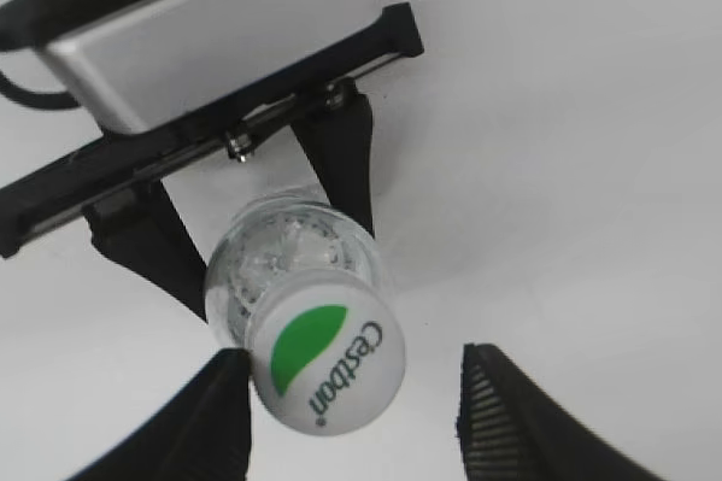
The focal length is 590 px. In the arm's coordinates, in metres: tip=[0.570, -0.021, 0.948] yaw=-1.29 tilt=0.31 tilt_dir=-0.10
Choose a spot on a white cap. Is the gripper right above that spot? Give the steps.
White cap: pixel (329, 362)
Going straight down, the gripper lands at: (359, 390)
Gap right in the image ≈ -0.007 m
Gap up in the image ≈ 0.008 m
Image right, in the arm's axes = (cos(yaw), sin(yaw)) = (cos(-1.29), sin(-1.29)) = (0.277, -0.961)
Image up, in the arm's axes = (-sin(yaw), cos(yaw)) = (0.961, 0.277)
Move = gap right × image right + gap up × image up = -0.007 × (0.277, -0.961) + 0.008 × (0.961, 0.277) = (0.006, 0.009) m
Target = tip + move = (0.570, -0.021) + (0.006, 0.009) = (0.576, -0.012) m
Length of the move = √(0.006² + 0.009²) = 0.011 m
Lined up (within 0.02 m)? 0.011 < 0.02, so yes
